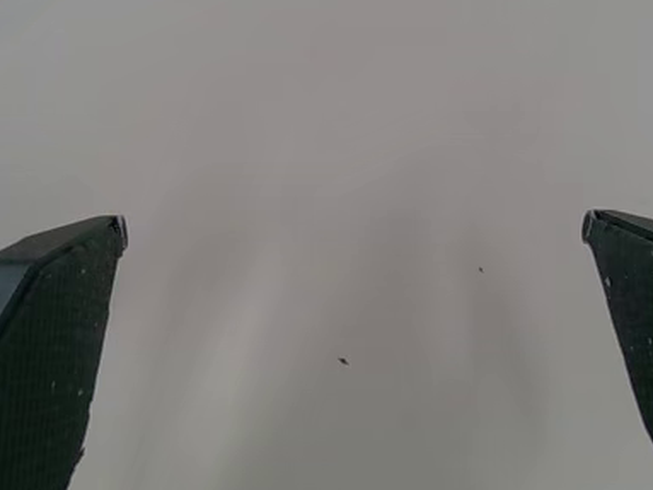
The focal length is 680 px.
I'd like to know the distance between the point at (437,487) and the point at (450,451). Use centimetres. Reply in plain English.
The distance of the point at (437,487) from the point at (450,451) is about 1.0 cm.

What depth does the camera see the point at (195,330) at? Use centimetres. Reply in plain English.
In this image, the depth of the point at (195,330) is roughly 19.0 cm.

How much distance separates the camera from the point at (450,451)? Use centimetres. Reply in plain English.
Measured from the camera, the point at (450,451) is 16.7 cm away.

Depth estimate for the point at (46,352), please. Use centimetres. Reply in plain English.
The depth at the point at (46,352) is 7.5 cm.

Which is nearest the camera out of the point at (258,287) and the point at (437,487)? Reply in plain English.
In the comparison between the point at (258,287) and the point at (437,487), the closer to the camera is the point at (437,487).

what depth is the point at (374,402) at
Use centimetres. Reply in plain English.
From where the picture was taken, the point at (374,402) is about 17.6 cm away.

